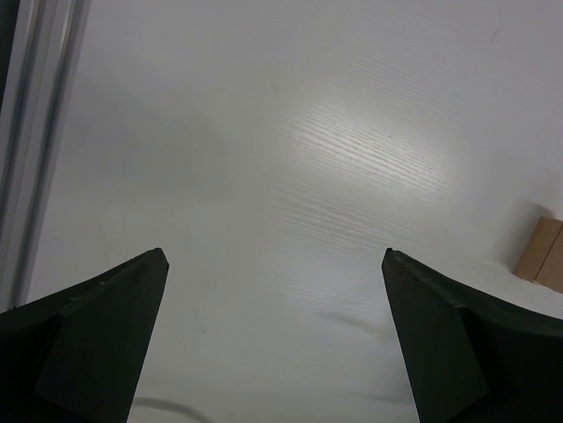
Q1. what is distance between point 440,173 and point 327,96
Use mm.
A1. Around 144 mm

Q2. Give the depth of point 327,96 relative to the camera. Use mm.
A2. Around 330 mm

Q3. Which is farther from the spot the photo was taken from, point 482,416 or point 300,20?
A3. Point 300,20

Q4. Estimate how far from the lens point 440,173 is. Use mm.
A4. Around 369 mm

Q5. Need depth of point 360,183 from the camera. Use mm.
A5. Around 360 mm

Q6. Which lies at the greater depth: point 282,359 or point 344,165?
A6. Point 282,359

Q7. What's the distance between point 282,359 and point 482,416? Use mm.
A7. Around 357 mm

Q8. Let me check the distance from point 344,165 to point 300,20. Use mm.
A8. Around 133 mm

